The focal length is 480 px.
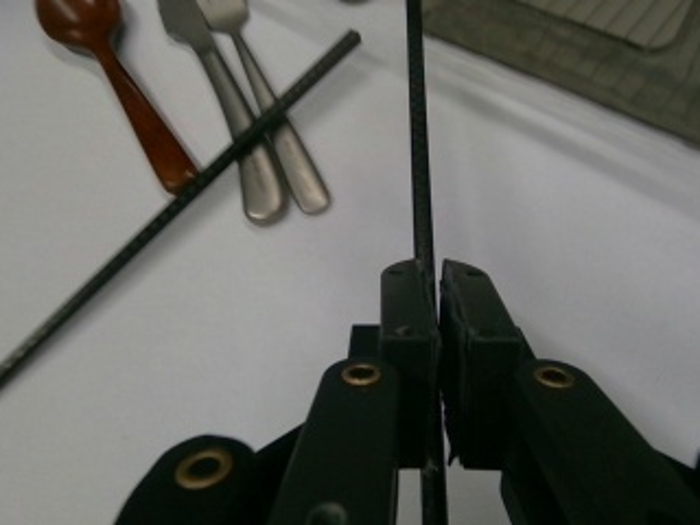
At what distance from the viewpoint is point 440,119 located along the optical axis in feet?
0.644

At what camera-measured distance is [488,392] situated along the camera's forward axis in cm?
7.2

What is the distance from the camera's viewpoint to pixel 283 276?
0.171 metres

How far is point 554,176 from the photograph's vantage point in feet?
0.567

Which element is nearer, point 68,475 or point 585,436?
point 585,436

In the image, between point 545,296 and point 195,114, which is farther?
point 195,114

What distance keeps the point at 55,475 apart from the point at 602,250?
0.187 m

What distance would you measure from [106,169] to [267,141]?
7.3 centimetres

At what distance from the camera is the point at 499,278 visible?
0.512ft

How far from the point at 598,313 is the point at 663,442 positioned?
4.0 centimetres

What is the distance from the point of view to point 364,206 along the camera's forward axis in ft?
0.592

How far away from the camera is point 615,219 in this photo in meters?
0.159

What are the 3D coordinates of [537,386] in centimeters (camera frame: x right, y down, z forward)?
(2.6, 1.7, 6.5)

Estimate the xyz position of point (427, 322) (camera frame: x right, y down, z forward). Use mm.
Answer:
(13, 10, 77)

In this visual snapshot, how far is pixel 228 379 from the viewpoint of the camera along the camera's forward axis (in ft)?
0.509

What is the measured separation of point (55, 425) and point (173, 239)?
7.3 cm

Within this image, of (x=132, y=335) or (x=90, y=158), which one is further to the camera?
(x=90, y=158)

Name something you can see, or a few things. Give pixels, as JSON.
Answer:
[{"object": "thin black stick", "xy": [421, 132]}]
